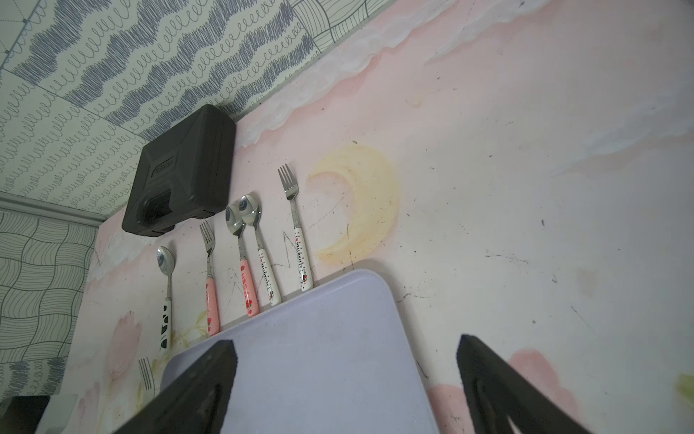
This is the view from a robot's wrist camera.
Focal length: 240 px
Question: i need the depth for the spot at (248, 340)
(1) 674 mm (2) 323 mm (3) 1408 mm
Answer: 2

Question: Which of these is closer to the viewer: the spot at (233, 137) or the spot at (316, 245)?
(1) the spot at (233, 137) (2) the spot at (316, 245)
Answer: 2

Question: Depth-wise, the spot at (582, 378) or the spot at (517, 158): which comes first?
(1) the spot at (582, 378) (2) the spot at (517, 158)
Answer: 1

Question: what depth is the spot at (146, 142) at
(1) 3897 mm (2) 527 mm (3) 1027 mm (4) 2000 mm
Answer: 2

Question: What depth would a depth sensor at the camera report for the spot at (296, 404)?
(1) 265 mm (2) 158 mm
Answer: 1

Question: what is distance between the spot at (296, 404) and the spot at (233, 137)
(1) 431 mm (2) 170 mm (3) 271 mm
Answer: 1

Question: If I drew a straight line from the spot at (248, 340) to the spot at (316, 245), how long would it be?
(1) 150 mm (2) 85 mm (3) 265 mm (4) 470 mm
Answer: 1

